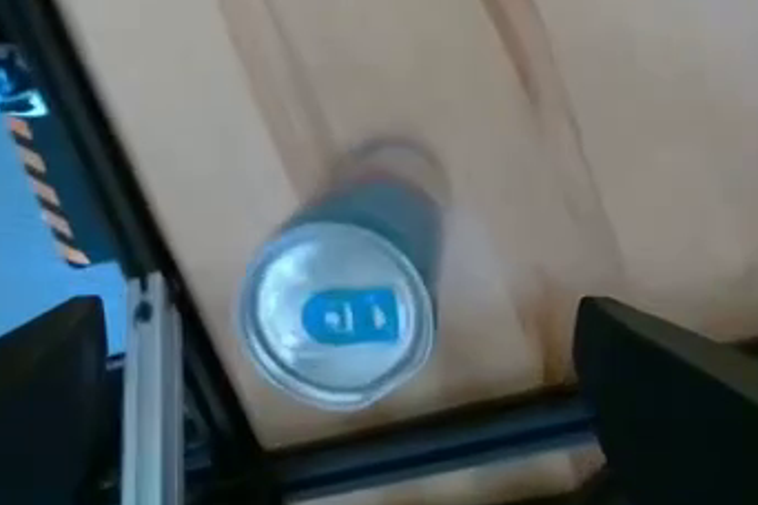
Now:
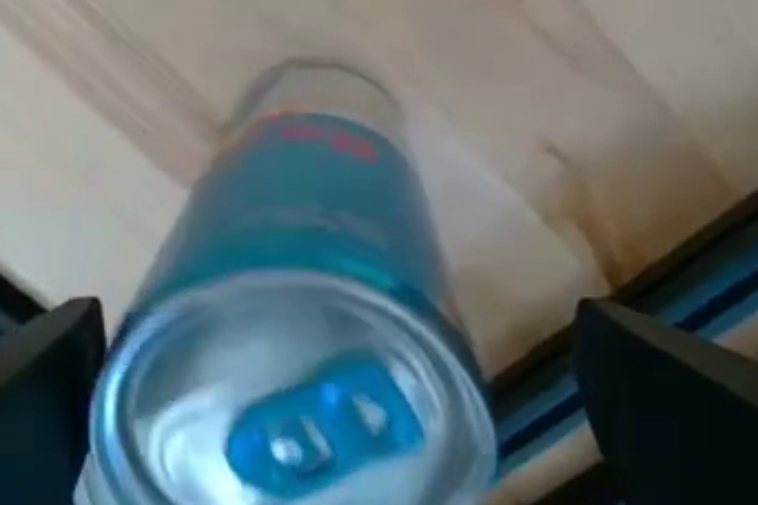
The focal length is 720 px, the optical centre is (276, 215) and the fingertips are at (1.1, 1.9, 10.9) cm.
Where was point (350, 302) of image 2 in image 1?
[394, 261]
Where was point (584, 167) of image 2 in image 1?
[558, 291]
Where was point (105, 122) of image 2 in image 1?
[263, 124]
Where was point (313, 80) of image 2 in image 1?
[408, 157]
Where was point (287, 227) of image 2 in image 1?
[379, 217]
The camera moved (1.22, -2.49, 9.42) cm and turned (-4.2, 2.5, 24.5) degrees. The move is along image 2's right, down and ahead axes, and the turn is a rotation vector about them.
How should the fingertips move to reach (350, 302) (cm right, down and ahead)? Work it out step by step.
Match in image 1: (394, 261)
Lens distortion: small
Without the rotation = (394, 261) rotated by (4.2, -2.5, -24.5) degrees = (360, 163)
Shift in y = 163 - 302 = -139 px
Pixels from centre = 163 - 215 = -52 px
Depth = (focal length * move down - pixels from centre * move ahead) / shift = (720 * (-2.49) - (-52) * 9.42) / (-139) = (-1792.8 - (-489.84)) / (-139) = -1302.96 / (-139) = 9.4 cm
Right of the camera = (x - centre x) * depth / focal length = (350 - 276) * 9.4 / 720 = 1.0 cm
Down from the camera = (y - centre y) * depth / focal length = (302 - 215) * 9.4 / 720 = 1.1 cm
From the fingertips = (right, down, depth) - fingertips = (1.0, 1.1, 9.4) - (1.1, 1.9, 10.9) = (-0.1, -0.8, -1.5) cm
Between the fingers? maybe
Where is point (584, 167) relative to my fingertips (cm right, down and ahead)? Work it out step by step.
Match in image 1: (558, 291)
Lens distortion: small
Without the rotation = (558, 291) rotated by (4.2, -2.5, -24.5) degrees = (518, 124)
Shift in x = 518 - 584 = -66 px
Pixels from centre = 518 - 276 = 242 px
Depth = (focal length * move right - pixels from centre * move ahead) / shift = (720 * 1.22 - 242 * 9.42) / (-66) = (878.4 - 2279.64) / (-66) = -1401.24 / (-66) = 21.2 cm
Right of the camera = (x - centre x) * depth / focal length = (584 - 276) * 21.2 / 720 = 9.1 cm
Down from the camera = (y - centre y) * depth / focal length = (167 - 215) * 21.2 / 720 = -1.4 cm
From the fingertips = (right, down, depth) - fingertips = (9.1, -1.4, 21.2) - (1.1, 1.9, 10.9) = (8.0, -3.3, 10.3) cm
Between the fingers? no
